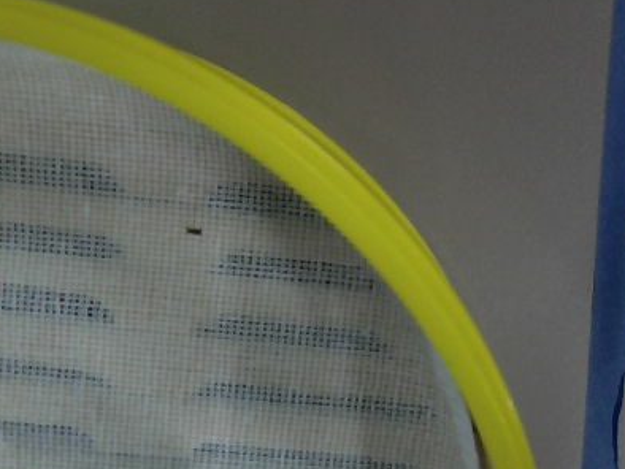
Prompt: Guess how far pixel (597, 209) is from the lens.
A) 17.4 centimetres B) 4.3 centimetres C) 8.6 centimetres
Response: A) 17.4 centimetres

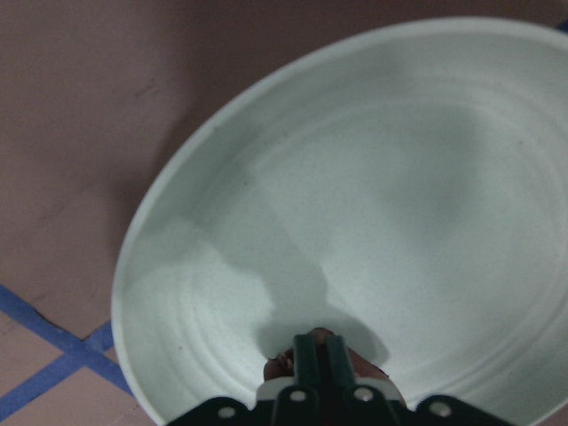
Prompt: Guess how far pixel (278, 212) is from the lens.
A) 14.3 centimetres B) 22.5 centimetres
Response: A) 14.3 centimetres

